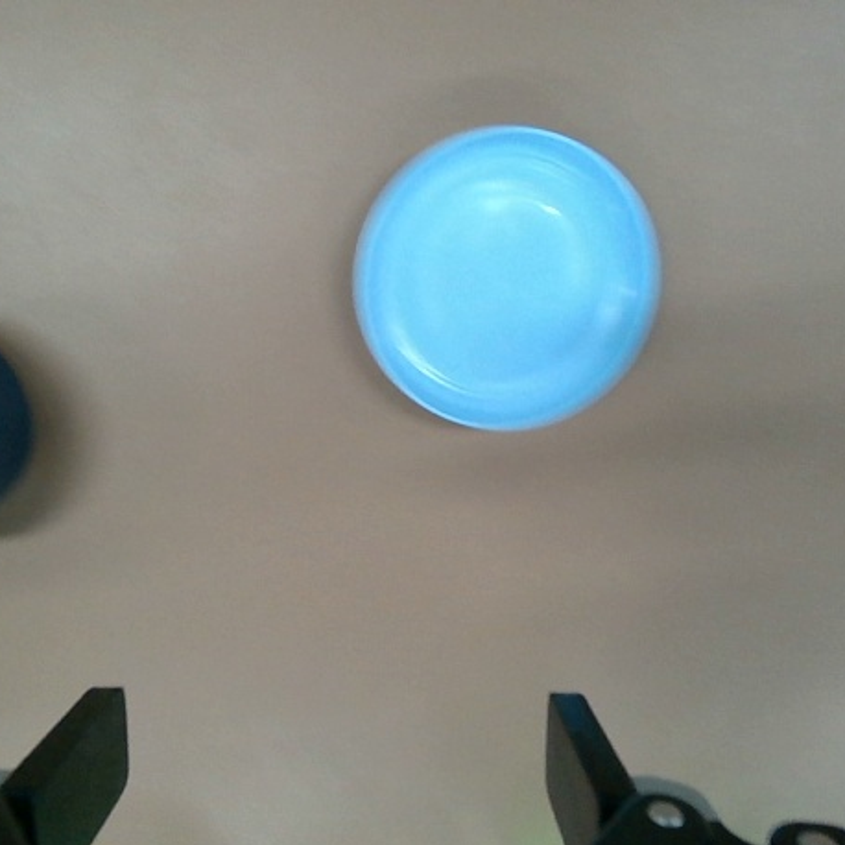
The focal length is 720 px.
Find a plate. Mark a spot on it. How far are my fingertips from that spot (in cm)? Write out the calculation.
Where the fingertips would meet: at (343, 705), depth ≈ 16.4 cm
Plate: at (506, 275), depth ≈ 49.5 cm
Forward = object depth - fingertip depth = 49.5 - 16.4 = 33.1 cm
Right of the fingertips ≈ 9.1 cm
Down from the fingertips ≈ -17.8 cm
Total distance = √(forward² + right² + down²) = √(33.1² + 9.1² + (-17.8)²) = 38.7 cm
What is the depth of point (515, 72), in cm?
46.1
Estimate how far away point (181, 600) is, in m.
0.578
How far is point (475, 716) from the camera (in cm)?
61.2
